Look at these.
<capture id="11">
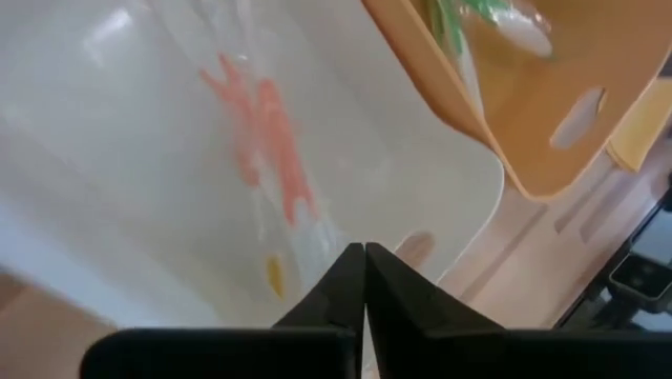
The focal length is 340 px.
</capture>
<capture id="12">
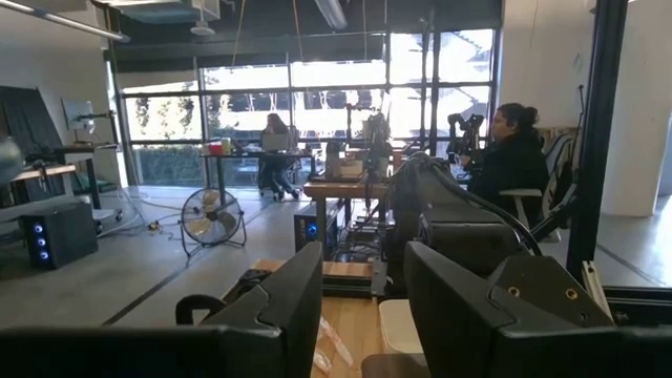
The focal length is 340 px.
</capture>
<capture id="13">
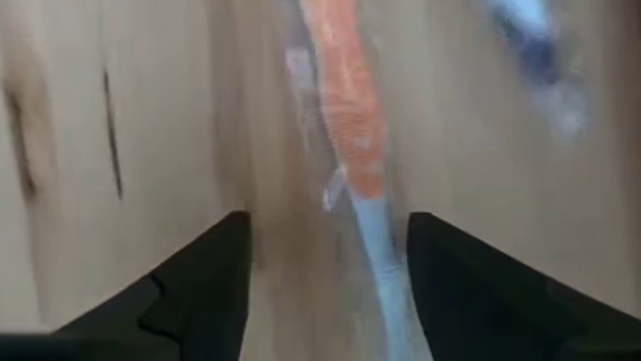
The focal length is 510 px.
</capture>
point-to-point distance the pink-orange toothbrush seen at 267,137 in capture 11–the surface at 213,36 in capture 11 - 53 mm
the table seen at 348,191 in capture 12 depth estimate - 2048 mm
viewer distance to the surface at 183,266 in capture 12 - 3040 mm
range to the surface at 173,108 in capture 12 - 4946 mm
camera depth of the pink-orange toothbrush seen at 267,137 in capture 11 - 179 mm
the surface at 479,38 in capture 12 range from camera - 4305 mm
